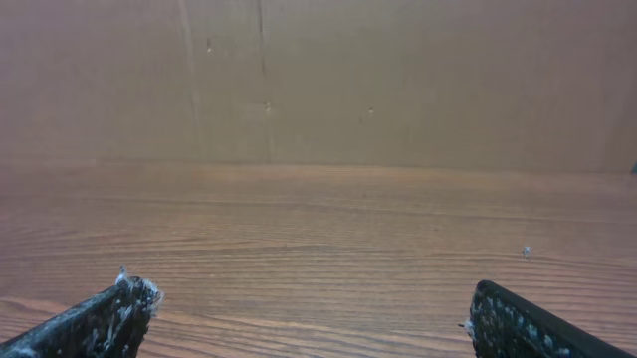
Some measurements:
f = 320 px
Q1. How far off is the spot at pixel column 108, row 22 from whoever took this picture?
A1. approximately 22.7 in

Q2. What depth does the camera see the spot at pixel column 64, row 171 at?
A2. approximately 25.4 in

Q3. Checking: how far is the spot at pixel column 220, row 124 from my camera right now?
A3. approximately 25.0 in

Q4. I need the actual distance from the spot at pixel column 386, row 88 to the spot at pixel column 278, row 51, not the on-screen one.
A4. approximately 7.9 in

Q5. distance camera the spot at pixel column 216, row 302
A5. approximately 13.0 in

